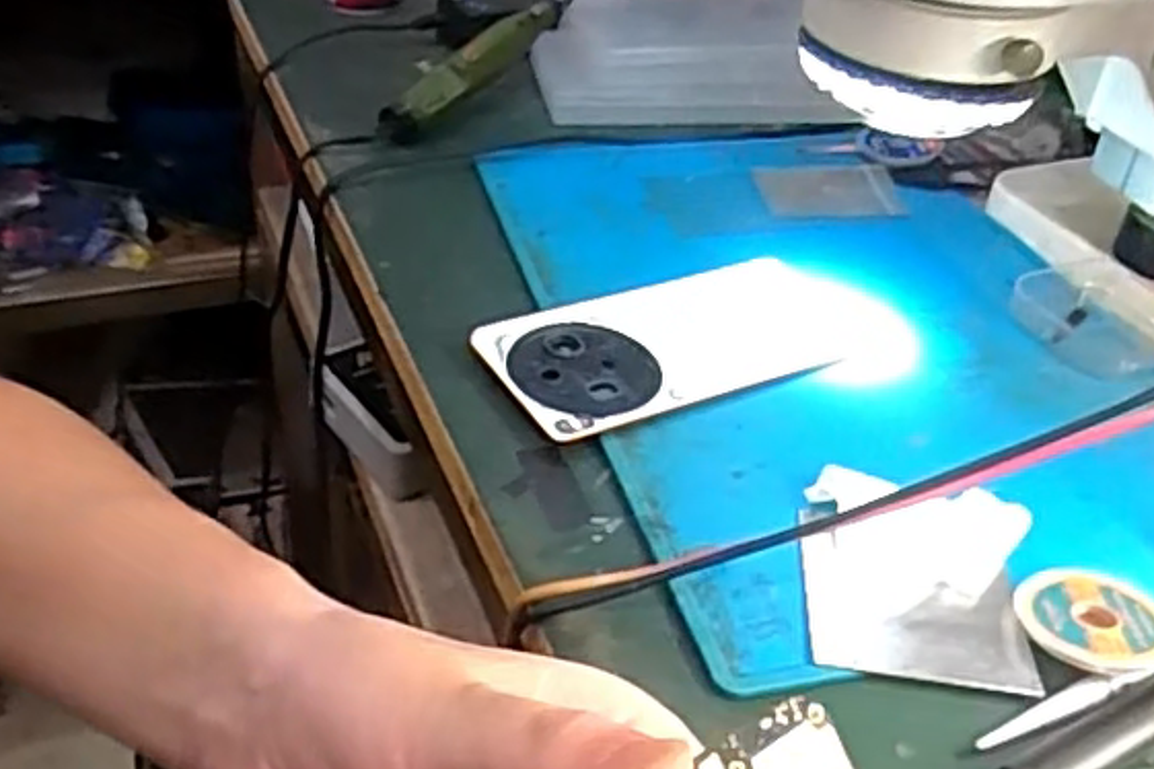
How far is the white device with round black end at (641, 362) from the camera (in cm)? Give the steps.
Endpoints: (503, 386), (847, 301)
Real span ≈ 14.2 cm
Apparent span = √((847 - 503)² + (386 - 301)²) = 354 px
Focal length ≈ 1140 px
Depth = focal length · real span / apparent span = 1140 · 14.2 / 354 = 45.7 cm
